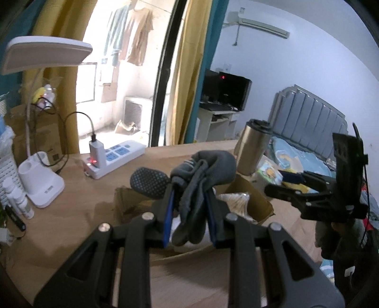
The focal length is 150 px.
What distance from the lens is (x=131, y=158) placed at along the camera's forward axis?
1.281 feet

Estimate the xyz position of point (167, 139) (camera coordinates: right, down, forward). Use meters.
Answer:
(-0.166, -0.112, 1.165)

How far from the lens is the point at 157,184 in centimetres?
13.1

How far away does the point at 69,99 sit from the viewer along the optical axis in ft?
1.059

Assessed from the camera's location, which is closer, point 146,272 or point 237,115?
point 146,272

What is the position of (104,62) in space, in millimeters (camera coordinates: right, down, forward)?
(-869, -935, 1101)

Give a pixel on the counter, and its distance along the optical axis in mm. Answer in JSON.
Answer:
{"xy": [78, 213], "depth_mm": 204}

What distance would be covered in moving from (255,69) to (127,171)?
7.051 feet

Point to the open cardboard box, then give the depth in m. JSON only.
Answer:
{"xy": [257, 199], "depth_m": 0.263}

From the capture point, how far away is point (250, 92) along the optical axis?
1.850 metres

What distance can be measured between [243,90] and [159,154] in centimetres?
161.6

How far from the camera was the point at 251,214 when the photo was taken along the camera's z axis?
0.900 ft

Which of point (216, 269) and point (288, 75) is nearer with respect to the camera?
point (216, 269)

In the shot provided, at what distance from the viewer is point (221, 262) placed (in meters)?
0.189

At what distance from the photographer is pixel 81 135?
1.724m

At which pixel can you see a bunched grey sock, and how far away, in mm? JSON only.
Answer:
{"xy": [206, 170], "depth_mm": 111}

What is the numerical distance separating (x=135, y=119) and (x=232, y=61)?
69.94 inches

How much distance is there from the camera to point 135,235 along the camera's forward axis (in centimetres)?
6.1

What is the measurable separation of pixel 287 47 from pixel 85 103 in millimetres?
3116

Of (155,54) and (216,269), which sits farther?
(155,54)
